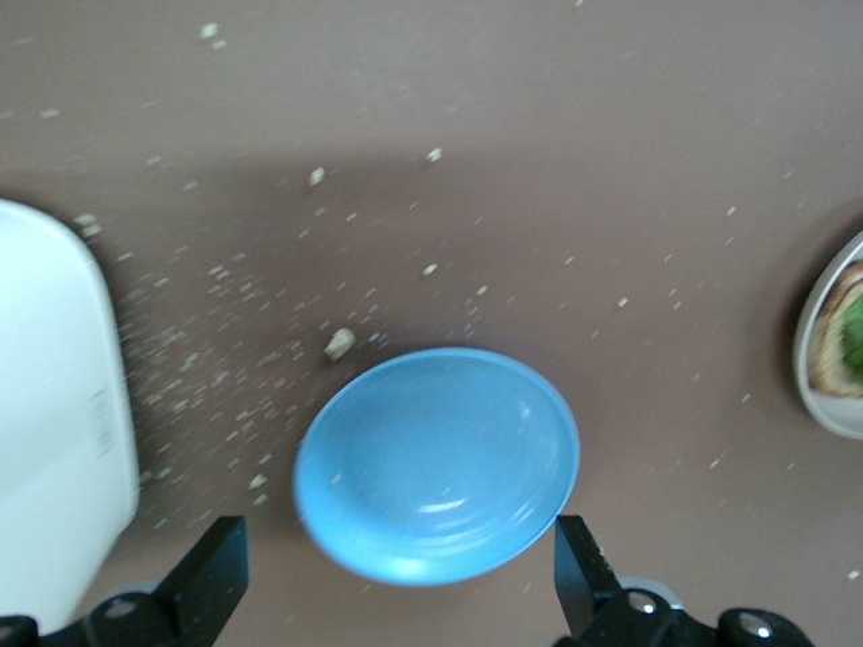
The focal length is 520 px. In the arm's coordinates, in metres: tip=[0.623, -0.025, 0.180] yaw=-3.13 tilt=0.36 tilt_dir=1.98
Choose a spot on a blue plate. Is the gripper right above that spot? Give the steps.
Blue plate: pixel (438, 464)
Where the gripper would land: (375, 308)
Error right in the picture: about 0.038 m
Error up in the picture: about -0.123 m
Picture right, in the arm's axes = (cos(yaw), sin(yaw)) = (cos(-3.13), sin(-3.13)) = (-1.000, -0.012)
Picture up, in the arm's axes = (-sin(yaw), cos(yaw)) = (0.012, -1.000)
Move = error right * picture right + error up * picture up = 0.038 * (-1.000, -0.012) + (-0.123) * (0.012, -1.000) = (-0.039, 0.123) m
New position = tip + move = (0.623, -0.025) + (-0.039, 0.123) = (0.584, 0.098) m
Distance to move = sqrt((-0.039)^2 + 0.123^2) = 0.129 m
Lined up (within 0.02 m)? 0.129 >= 0.02, so no
